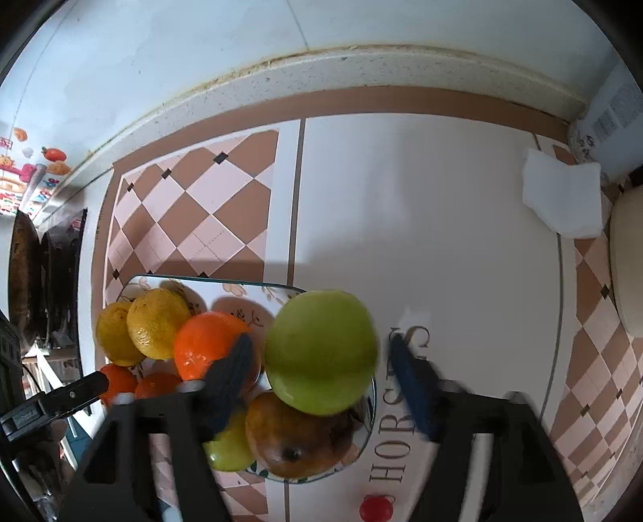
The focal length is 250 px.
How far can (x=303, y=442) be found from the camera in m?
0.10

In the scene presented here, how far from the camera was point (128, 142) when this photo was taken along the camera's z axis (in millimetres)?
232

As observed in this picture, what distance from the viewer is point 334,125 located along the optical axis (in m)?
0.19

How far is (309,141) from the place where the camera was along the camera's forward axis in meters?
0.19

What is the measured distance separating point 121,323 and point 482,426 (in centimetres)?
24.7

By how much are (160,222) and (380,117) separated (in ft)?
0.80

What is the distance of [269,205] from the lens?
193mm

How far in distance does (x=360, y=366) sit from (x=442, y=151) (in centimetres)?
17.1

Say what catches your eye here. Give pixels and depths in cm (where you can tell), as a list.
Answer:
- brown pear [297,438]: 10.4 cm
- spray can [615,120]
- white cloth [563,196]
- cream holder [627,261]
- dark pan [24,281]
- green apple [322,353]: 9.0 cm

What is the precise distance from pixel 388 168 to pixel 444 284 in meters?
0.10

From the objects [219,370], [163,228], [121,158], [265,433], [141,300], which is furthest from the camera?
[121,158]

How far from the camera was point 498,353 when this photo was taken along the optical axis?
14.1 centimetres

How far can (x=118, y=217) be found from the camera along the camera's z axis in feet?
0.83

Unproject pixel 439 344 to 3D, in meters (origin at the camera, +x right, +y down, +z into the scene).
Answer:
(0.083, 0.050, 0.154)

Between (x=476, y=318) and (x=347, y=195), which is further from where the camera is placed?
(x=347, y=195)

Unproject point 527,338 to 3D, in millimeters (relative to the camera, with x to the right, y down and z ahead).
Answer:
(159, 51, 135)

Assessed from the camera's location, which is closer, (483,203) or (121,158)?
(483,203)

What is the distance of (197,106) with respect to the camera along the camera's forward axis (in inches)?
7.81
